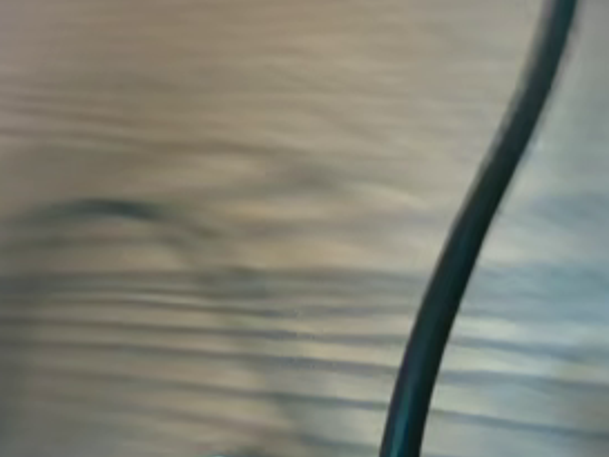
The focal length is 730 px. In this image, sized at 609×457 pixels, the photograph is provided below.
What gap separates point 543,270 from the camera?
5.68 inches

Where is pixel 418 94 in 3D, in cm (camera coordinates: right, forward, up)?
(2.6, 16.2, 3.0)

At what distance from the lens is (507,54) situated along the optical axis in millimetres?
150

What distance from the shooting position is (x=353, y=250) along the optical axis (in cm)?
17.1

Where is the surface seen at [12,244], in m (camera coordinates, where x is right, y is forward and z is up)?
(-0.093, 0.247, -0.006)

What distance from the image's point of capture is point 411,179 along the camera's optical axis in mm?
163

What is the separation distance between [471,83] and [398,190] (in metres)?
0.029

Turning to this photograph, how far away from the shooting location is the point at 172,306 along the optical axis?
206 mm

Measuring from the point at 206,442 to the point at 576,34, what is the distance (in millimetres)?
138

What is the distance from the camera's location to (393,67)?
16.6cm

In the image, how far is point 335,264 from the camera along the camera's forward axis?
174 millimetres

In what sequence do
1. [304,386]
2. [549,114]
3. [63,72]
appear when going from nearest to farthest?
[549,114], [304,386], [63,72]

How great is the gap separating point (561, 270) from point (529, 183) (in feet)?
0.063

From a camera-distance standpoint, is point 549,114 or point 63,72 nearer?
point 549,114

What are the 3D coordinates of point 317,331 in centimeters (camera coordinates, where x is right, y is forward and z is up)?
(0.4, 17.7, -2.5)

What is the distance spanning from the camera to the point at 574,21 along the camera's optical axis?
14.1cm

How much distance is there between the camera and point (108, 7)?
0.726ft

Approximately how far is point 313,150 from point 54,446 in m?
0.132

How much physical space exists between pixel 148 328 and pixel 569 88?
13.2cm

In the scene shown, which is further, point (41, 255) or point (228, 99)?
point (41, 255)

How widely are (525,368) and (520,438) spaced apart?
1.5 centimetres

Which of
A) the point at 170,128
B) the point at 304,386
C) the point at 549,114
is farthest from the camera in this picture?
the point at 170,128

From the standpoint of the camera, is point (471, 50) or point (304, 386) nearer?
point (471, 50)
